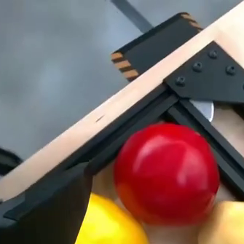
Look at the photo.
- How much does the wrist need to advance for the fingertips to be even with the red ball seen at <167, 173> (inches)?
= 1.0
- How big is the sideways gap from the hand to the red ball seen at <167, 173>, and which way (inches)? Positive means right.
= -0.2
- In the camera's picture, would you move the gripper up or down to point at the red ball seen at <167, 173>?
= down
